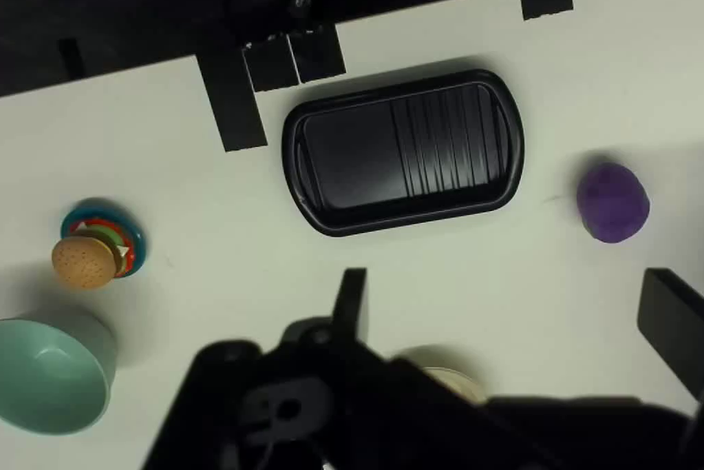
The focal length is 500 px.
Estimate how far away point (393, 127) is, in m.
0.557
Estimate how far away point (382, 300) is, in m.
0.647
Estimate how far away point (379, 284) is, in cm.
63.8
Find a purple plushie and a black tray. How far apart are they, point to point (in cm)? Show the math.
Purple plushie: at (612, 202), depth ~ 53.6 cm
Black tray: at (365, 156), depth ~ 57.1 cm
Difference across the image ~ 27.0 cm
Depth difference = 57.1 - 53.6 = 3.5 cm
Straight-line distance = sqrt(difference across the image**2 + depth difference**2) = sqrt(27.0**2 + 3.5**2) = 27.2 cm
